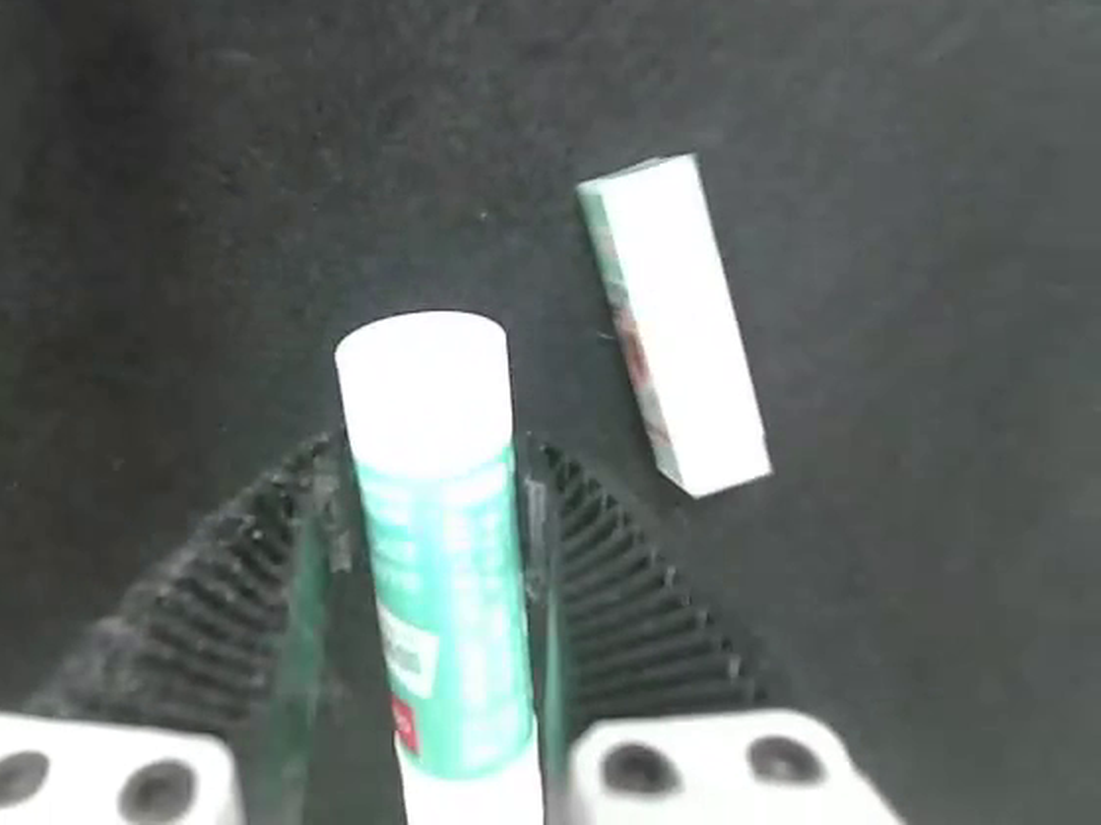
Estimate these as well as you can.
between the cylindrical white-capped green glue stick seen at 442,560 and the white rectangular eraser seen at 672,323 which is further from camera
the white rectangular eraser
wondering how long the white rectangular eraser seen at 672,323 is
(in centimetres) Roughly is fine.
7 cm
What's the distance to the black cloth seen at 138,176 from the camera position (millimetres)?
170 mm
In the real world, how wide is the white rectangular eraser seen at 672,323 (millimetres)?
24 mm
